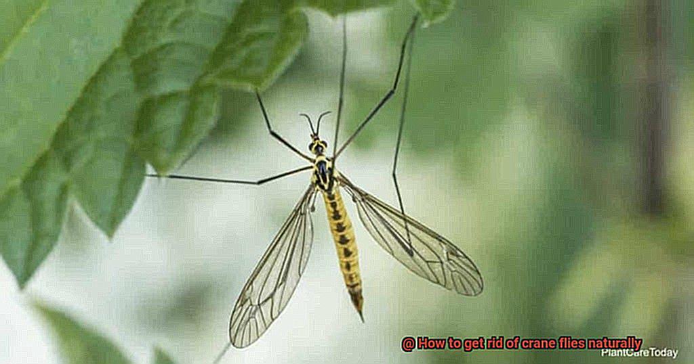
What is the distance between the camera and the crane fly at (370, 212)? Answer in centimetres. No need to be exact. It's roughly 15 centimetres from the lens.
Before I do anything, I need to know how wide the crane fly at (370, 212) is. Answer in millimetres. That'd be about 25 millimetres.
